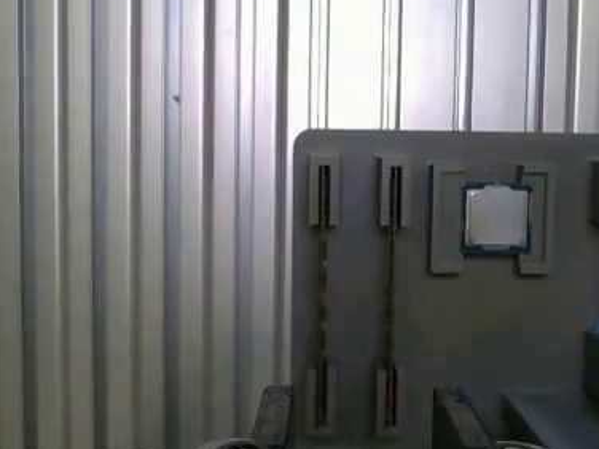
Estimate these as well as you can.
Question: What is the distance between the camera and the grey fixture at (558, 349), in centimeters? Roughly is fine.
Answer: 34 centimeters.

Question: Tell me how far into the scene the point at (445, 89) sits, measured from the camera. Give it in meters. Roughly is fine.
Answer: 0.34 meters.

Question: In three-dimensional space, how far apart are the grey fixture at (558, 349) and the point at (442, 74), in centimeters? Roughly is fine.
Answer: 16 centimeters.

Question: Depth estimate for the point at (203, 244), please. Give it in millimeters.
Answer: 345 millimeters.

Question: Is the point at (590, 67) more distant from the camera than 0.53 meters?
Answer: No.

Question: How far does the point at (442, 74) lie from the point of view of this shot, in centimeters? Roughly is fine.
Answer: 33 centimeters.

